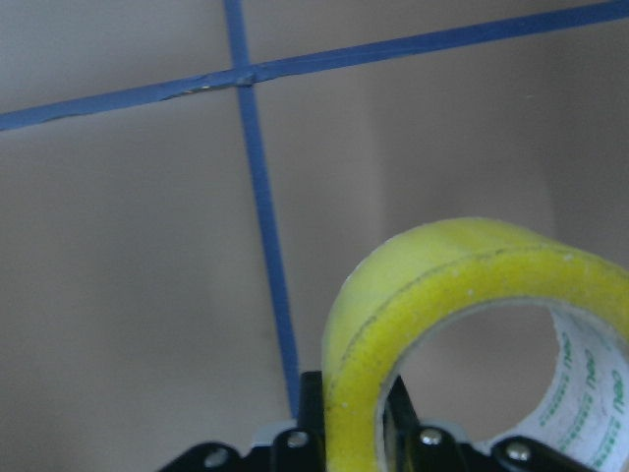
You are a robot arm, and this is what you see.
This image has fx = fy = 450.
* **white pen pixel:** Not in the image
* **depth to pixel (544, 275):** 13.2cm
* **tape in frame:** 1
* **pixel (376, 156) depth estimate:** 25.1cm
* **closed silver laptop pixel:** Closed silver laptop not found
